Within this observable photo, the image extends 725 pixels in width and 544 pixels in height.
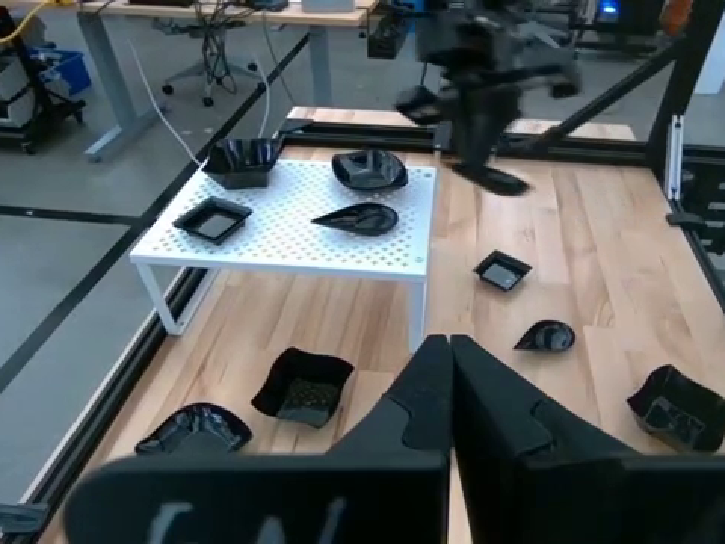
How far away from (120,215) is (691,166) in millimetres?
2240

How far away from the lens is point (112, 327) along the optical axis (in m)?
1.785

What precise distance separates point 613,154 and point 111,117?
10.089ft

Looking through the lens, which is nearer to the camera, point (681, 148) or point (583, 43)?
point (681, 148)

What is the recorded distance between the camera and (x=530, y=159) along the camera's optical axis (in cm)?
91.8

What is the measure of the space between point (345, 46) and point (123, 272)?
266.3 cm

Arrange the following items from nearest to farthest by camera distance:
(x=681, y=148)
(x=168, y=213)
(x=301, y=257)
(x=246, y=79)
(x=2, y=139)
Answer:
(x=301, y=257), (x=168, y=213), (x=681, y=148), (x=2, y=139), (x=246, y=79)

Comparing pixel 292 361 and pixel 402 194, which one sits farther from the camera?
pixel 402 194

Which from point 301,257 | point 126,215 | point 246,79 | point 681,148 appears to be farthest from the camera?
point 246,79

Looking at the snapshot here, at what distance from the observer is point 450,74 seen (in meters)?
0.447

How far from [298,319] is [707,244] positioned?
863 mm

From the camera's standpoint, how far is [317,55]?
245.2 centimetres

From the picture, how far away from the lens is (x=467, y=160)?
0.449m

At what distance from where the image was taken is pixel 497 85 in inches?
16.80

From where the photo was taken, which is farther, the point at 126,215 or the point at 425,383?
the point at 126,215

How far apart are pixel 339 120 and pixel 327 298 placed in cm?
53.7

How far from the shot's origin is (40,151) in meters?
2.801

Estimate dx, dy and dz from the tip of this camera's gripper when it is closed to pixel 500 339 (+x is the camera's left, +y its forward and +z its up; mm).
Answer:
(-153, 489, -64)

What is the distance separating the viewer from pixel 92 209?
2354 millimetres

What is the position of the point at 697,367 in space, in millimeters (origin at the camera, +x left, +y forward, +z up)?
(-400, 545, -115)

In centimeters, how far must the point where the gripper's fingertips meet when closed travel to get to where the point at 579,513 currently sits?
6.5

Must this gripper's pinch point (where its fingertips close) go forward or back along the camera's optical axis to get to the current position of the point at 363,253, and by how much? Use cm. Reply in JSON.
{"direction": "forward", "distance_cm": 41.4}

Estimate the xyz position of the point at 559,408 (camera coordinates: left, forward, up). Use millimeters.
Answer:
(-29, 69, -20)

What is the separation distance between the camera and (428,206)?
0.582 meters

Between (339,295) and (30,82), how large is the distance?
117.71 inches

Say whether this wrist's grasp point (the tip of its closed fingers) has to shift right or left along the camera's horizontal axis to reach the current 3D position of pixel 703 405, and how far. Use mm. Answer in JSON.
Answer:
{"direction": "right", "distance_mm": 332}

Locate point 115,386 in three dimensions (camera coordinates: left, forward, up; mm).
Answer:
(272, 564, -127)
